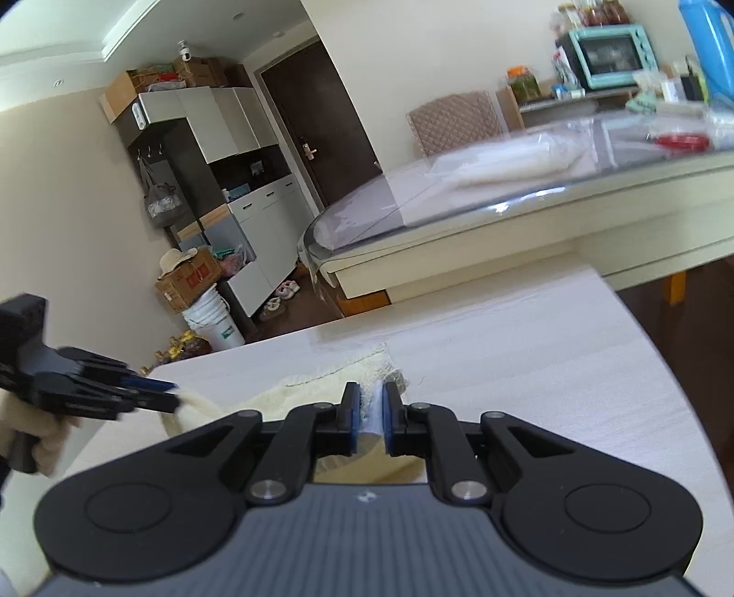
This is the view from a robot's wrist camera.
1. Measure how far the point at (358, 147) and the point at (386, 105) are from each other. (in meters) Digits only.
1.5
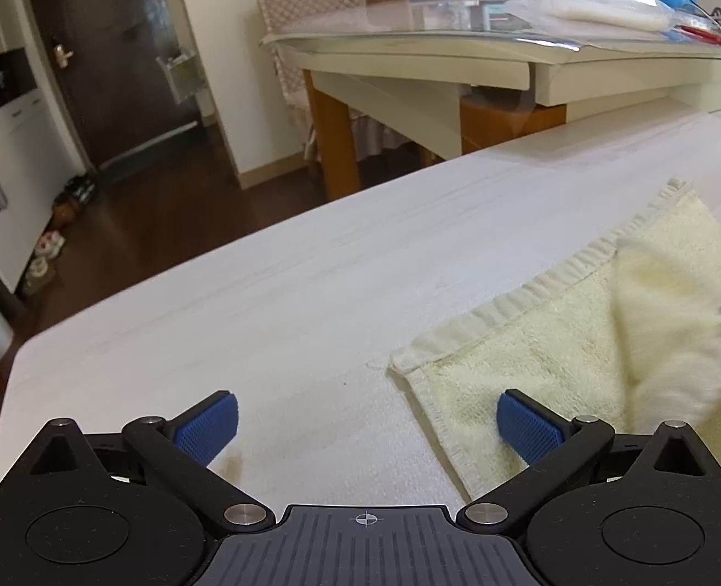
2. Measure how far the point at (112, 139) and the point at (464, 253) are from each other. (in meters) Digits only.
3.2
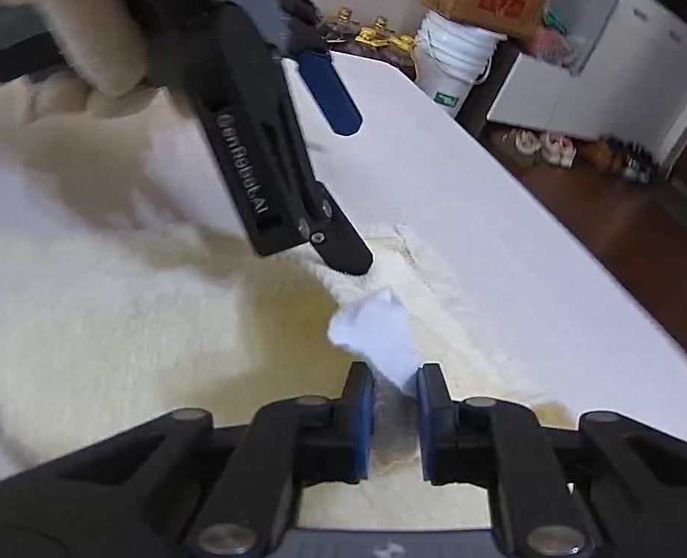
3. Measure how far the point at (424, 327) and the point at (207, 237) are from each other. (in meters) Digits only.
0.1
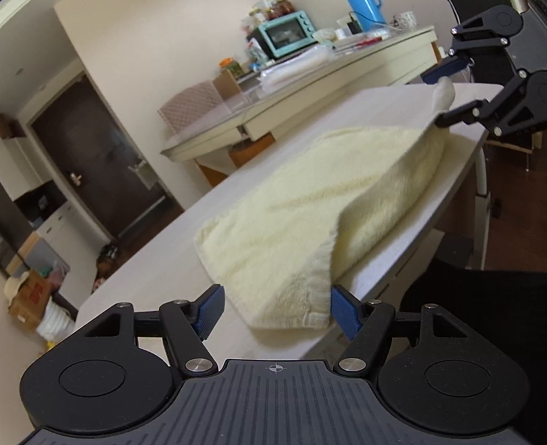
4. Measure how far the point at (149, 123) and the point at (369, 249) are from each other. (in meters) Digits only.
1.8
